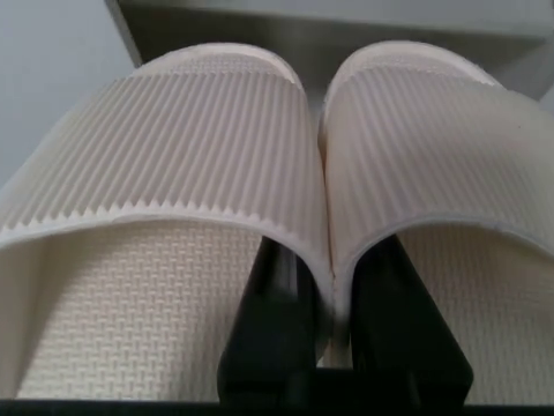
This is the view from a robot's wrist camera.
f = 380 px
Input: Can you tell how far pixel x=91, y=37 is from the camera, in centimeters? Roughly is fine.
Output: around 20 cm
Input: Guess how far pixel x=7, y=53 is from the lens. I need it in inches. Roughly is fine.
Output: around 9 in
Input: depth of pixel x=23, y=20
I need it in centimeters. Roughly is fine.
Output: around 20 cm
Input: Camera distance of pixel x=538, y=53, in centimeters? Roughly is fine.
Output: around 17 cm
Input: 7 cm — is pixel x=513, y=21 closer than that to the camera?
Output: no
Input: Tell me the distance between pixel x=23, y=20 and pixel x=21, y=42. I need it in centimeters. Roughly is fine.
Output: around 2 cm
